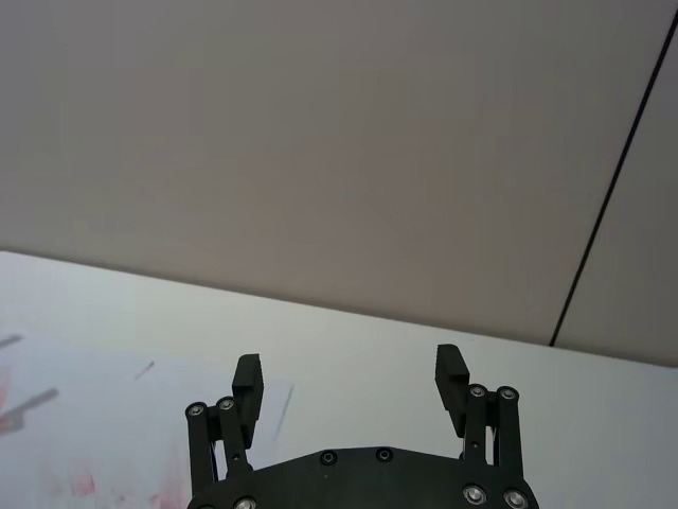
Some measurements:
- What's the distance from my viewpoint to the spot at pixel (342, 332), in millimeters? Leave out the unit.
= 386
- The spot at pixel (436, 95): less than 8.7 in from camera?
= no
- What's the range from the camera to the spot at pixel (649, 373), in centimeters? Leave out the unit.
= 41.6
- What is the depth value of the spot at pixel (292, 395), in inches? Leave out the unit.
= 13.1
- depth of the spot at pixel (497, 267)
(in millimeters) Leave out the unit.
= 420
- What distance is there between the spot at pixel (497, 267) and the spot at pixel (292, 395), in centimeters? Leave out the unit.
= 23.7
